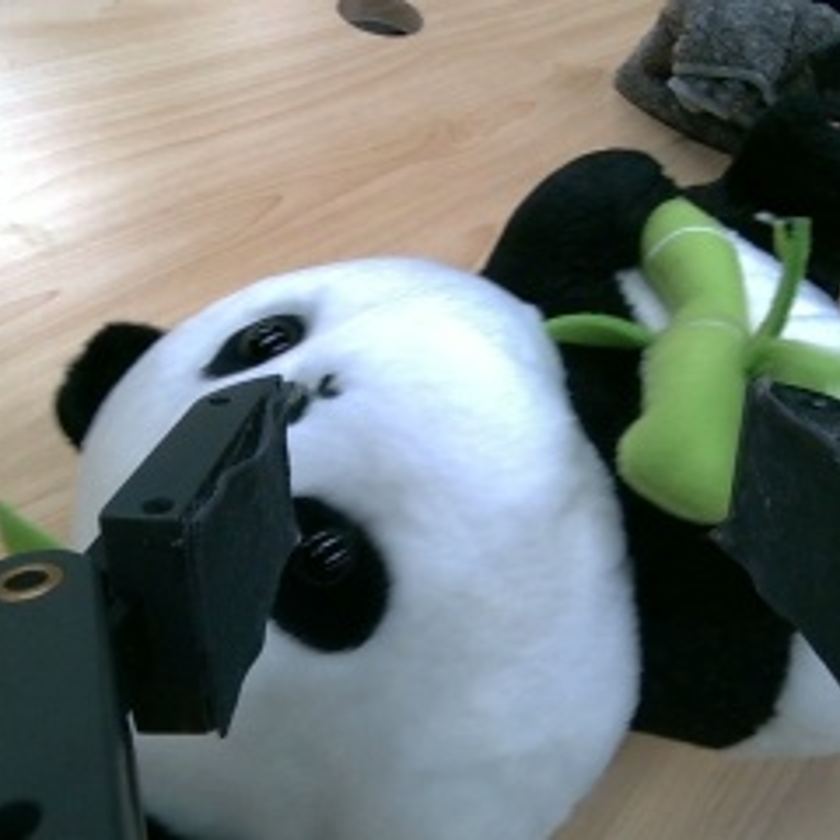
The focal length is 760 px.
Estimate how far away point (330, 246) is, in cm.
30.4
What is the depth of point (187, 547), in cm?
6.9
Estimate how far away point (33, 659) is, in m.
0.057
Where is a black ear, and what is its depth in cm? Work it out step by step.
Pixel: (120, 341)
Edges: (59, 425), (135, 325)
Span in pixels = sqrt((135 - 59)**2 + (425 - 325)**2) = 126 px
Physical span ~ 2.9 cm
Depth = focal length * physical span / span in pixels = 760 * 2.9 / 126 = 17.5 cm
